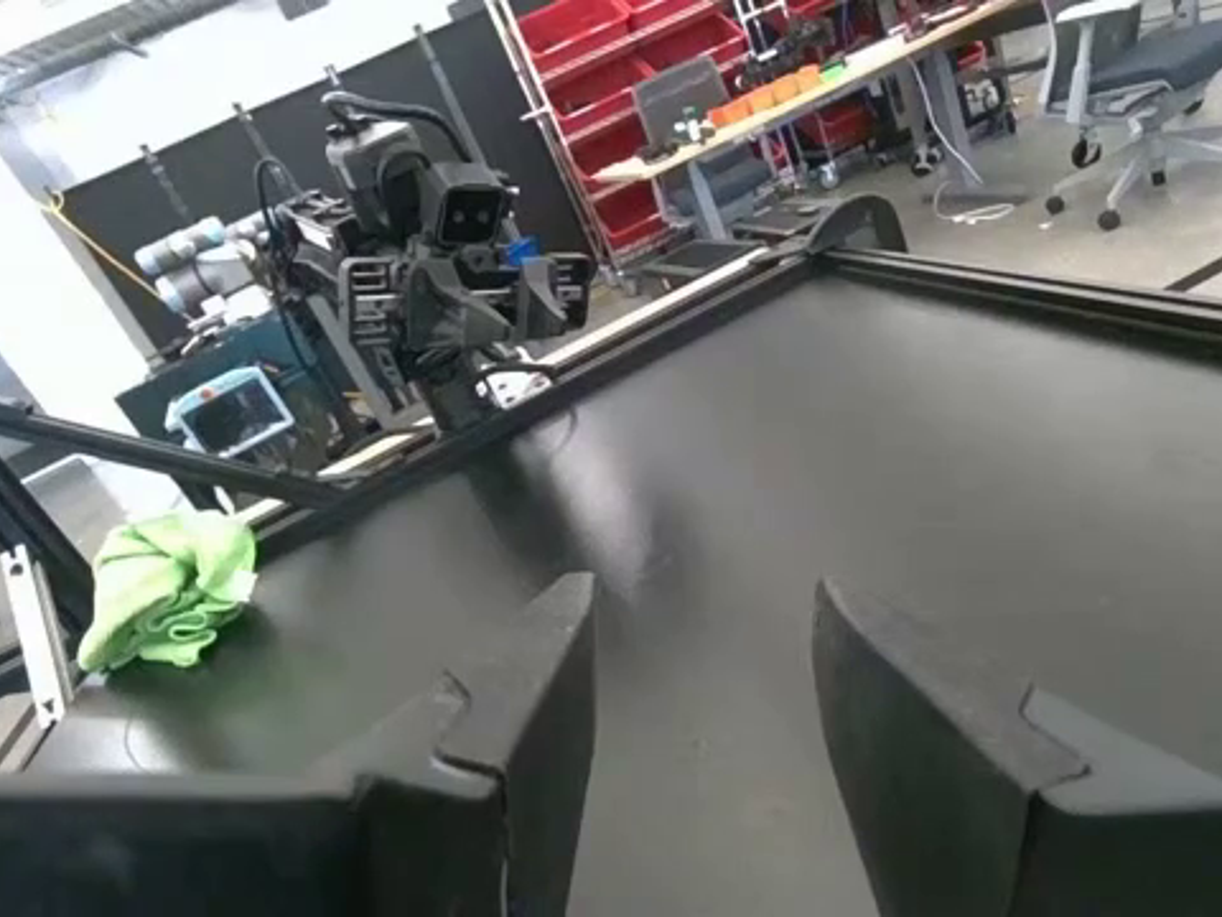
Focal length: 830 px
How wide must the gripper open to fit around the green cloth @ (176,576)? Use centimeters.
11.2 centimeters
